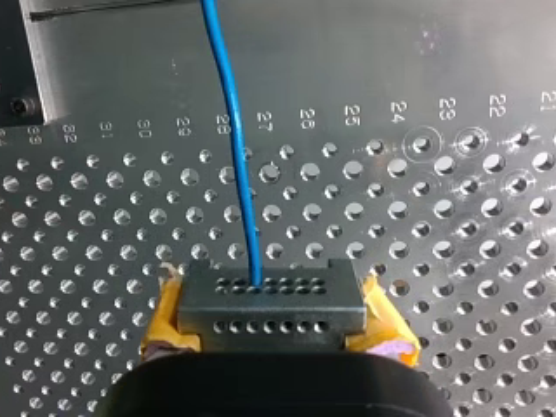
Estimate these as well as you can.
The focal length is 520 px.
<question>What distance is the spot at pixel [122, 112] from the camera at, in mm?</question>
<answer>around 254 mm</answer>
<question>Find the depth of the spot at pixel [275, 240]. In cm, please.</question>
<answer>around 26.1 cm</answer>
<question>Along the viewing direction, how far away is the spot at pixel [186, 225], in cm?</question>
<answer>around 26.6 cm</answer>
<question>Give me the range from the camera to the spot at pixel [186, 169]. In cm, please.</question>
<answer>around 25.7 cm</answer>
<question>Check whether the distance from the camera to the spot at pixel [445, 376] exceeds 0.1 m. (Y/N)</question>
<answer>Y</answer>
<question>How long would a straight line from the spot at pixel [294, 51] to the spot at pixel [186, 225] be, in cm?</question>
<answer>around 10.0 cm</answer>
